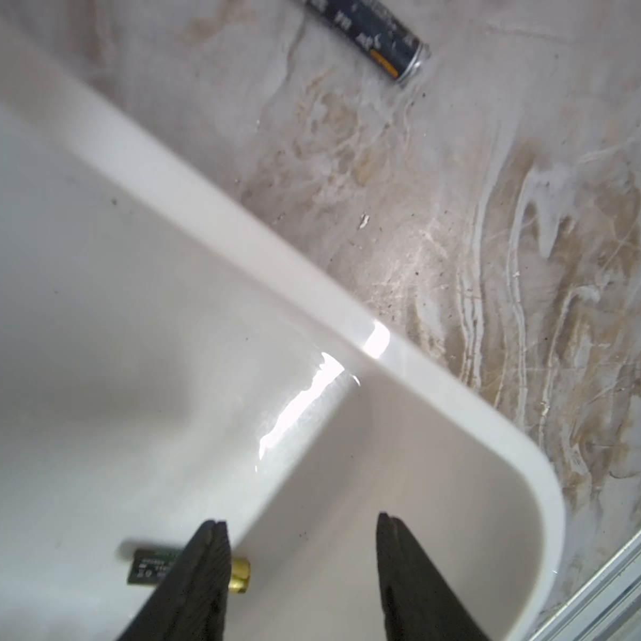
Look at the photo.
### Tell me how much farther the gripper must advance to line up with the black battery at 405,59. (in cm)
5.3 centimetres

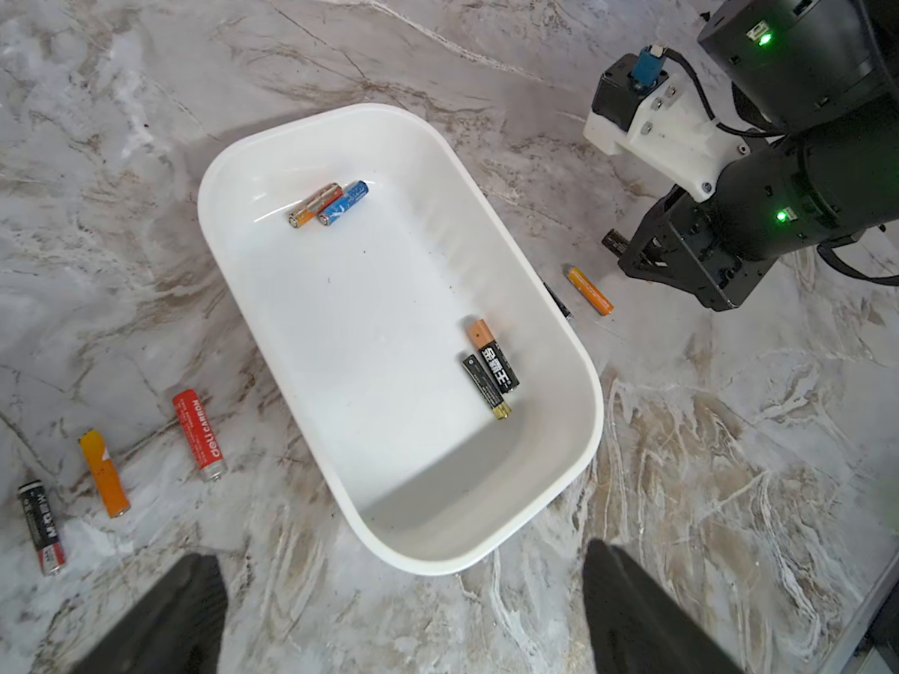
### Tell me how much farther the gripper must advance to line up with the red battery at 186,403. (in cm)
15.8 centimetres

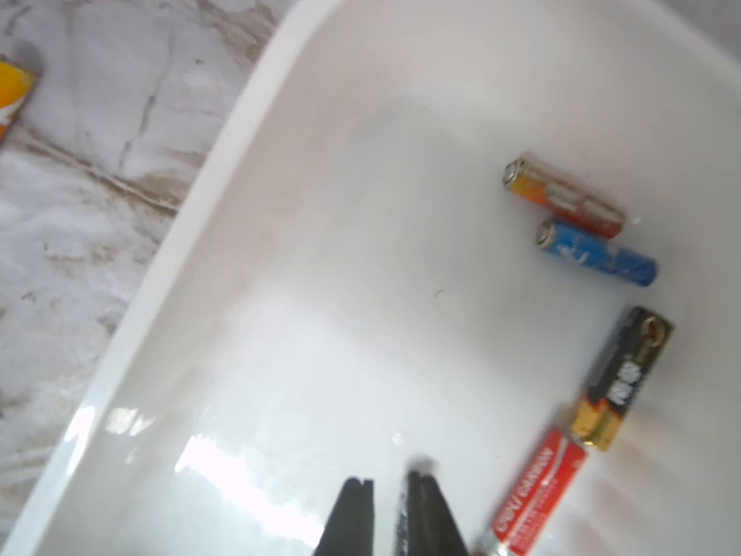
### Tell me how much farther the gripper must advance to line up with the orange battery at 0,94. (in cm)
7.0 centimetres

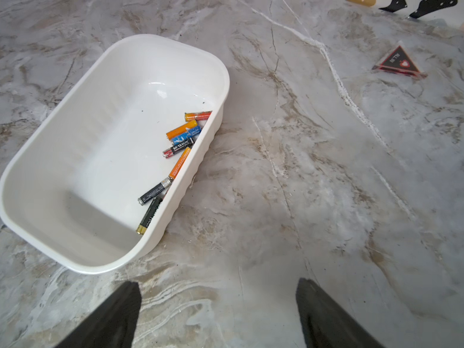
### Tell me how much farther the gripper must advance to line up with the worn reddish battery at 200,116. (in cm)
21.5 centimetres

